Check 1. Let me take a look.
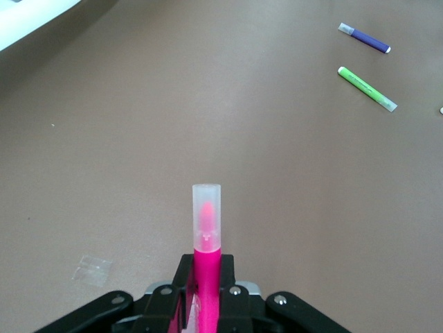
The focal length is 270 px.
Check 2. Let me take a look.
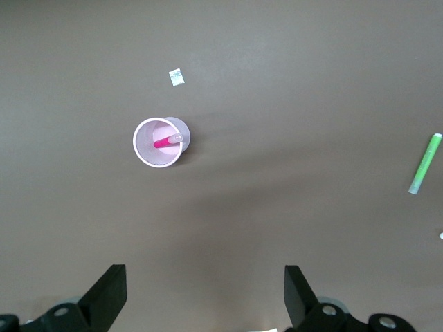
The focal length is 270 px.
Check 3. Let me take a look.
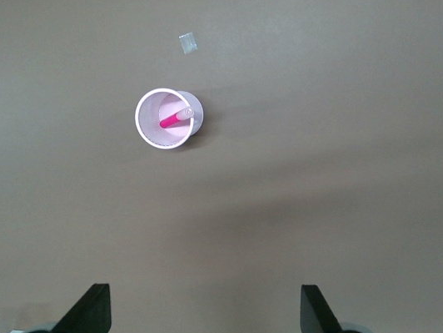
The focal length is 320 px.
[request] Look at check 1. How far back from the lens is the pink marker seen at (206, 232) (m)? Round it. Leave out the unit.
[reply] 0.14
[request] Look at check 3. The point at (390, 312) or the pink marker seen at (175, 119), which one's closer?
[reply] pink marker seen at (175, 119)
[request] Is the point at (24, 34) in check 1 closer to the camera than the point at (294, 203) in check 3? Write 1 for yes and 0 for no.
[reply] 1
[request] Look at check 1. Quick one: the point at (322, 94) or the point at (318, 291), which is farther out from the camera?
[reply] point at (322, 94)
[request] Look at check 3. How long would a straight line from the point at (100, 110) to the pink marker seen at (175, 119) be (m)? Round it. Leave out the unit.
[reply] 0.17
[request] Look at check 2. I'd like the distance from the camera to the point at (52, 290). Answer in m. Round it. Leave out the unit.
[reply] 0.69
